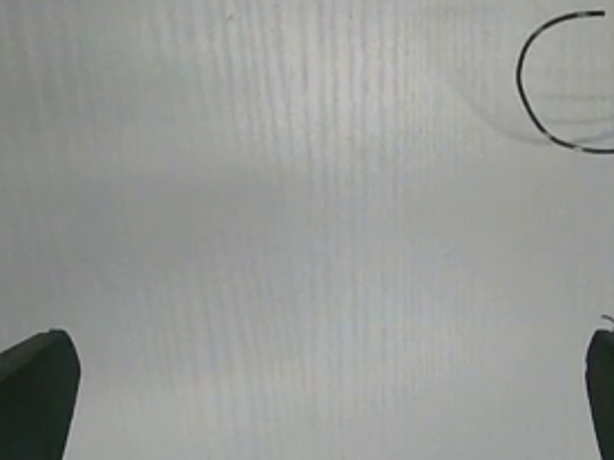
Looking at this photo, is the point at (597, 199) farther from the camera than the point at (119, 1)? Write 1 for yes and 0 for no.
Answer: 1
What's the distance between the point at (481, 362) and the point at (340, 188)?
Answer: approx. 0.085 metres
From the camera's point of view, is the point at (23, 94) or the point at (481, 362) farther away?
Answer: the point at (481, 362)
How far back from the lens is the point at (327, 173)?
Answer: approx. 0.282 metres
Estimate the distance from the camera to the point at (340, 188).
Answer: approx. 0.284 metres
